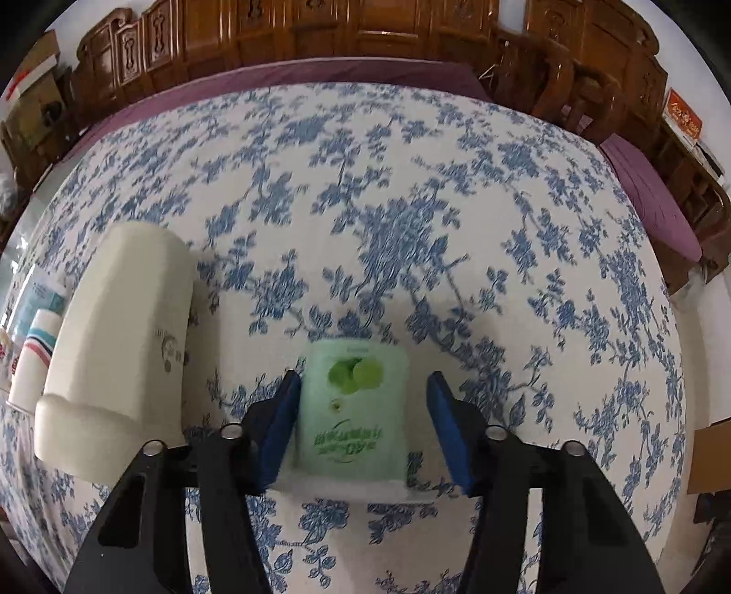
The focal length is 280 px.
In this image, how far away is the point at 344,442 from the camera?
0.295ft

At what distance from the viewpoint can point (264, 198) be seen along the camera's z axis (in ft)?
0.661

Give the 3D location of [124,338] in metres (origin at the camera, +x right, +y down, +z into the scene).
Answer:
(-0.100, 0.013, 0.085)

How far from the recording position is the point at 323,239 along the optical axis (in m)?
0.184

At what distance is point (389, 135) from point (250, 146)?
0.462ft

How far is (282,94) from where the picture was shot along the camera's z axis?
292 mm

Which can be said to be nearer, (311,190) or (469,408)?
(469,408)

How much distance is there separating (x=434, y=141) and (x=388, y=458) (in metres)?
0.271

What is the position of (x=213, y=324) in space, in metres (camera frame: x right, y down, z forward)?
(-0.094, 0.010, 0.159)

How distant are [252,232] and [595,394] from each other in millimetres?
272

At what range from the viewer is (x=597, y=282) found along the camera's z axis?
175 millimetres

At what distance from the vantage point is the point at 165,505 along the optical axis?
0.044 meters

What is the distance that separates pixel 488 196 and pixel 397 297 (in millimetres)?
127

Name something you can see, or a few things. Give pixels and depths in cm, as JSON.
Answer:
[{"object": "small green cup", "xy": [354, 411], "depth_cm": 9.3}, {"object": "cream flask", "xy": [123, 333], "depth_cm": 8.6}]

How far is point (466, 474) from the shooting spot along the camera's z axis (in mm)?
64

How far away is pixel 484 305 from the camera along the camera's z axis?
0.165m

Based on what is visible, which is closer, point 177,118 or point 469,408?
point 469,408

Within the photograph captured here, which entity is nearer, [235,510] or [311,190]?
[235,510]
